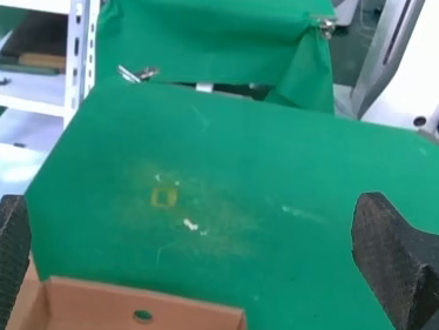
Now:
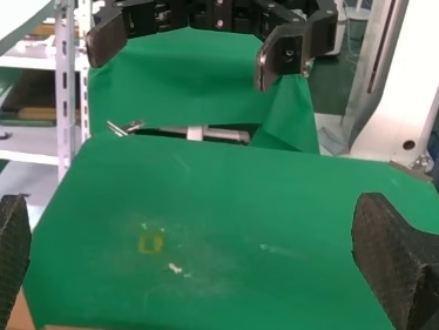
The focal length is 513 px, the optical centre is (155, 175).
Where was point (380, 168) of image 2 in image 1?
[408, 136]
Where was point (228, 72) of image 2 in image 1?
[245, 27]
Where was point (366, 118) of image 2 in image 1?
[379, 89]
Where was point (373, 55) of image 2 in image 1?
[393, 26]
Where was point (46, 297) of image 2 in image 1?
[50, 246]
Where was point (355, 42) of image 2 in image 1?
[367, 15]
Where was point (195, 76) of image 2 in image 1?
[210, 30]
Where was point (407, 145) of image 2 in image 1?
[418, 121]
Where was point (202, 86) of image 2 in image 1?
[217, 41]
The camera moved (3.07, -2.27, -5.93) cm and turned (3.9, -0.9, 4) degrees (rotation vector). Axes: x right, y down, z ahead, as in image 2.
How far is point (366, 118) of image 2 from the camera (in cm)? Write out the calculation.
In image 1: (379, 89)
Lens distortion: small
Without the rotation = (379, 89) rotated by (-3.9, 0.9, -4) degrees = (381, 108)
Parallax in x = 381 - 366 = 15 px
Pixels from centre = 381 - 155 = 226 px
Depth = (focal length · move right - pixels from centre · move ahead) / parallax = (513 · 3.07 - 226 · (-5.93)) / 15 = (1574.91 - (-1340.18)) / 15 = 2915.09 / 15 = 194.3 cm
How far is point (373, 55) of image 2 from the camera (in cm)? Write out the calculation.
In image 1: (393, 26)
Lens distortion: small
Without the rotation = (393, 26) rotated by (-3.9, 0.9, -4) degrees = (389, 46)
Parallax in x = 389 - 373 = 16 px
Pixels from centre = 389 - 155 = 234 px
Depth = (focal length · move right - pixels from centre · move ahead) / parallax = (513 · 3.07 - 234 · (-5.93)) / 16 = (1574.91 - (-1387.62)) / 16 = 2962.53 / 16 = 185.2 cm
